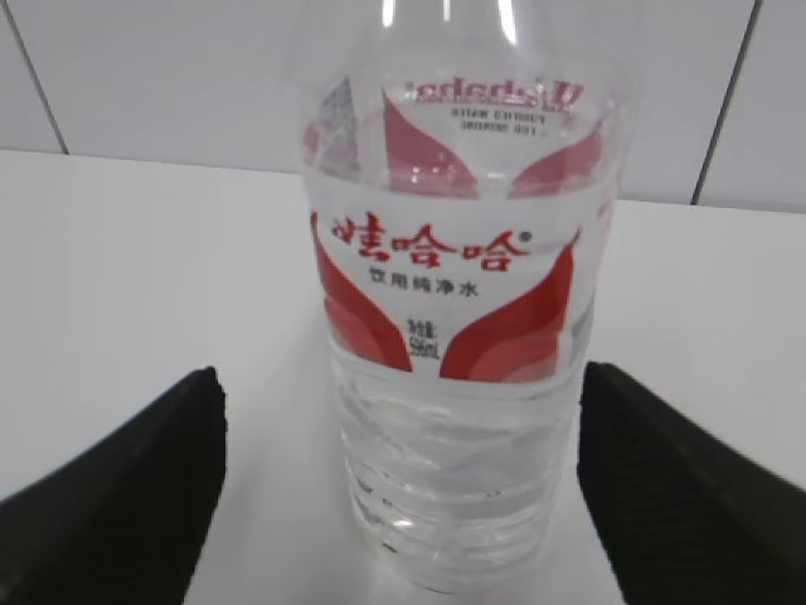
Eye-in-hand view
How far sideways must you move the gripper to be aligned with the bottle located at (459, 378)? 1.3 cm right.
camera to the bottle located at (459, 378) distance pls 13.0 cm.
